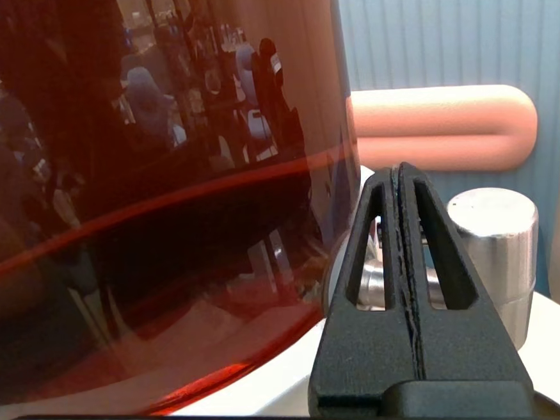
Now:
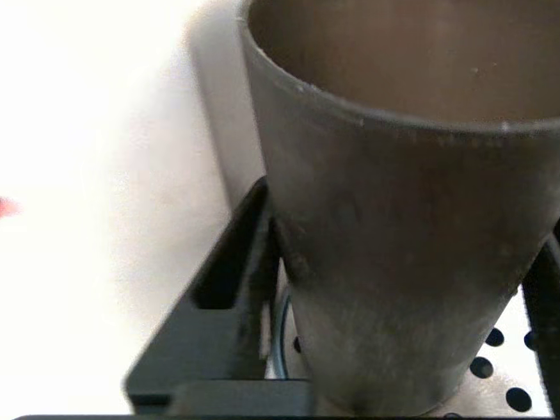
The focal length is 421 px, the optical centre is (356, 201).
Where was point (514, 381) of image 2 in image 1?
out of view
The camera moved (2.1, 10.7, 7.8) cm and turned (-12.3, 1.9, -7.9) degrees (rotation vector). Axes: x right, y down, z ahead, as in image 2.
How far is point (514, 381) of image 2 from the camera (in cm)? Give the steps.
Match in image 1: out of view, so can't triangulate
Estimated depth: about 15.6 cm
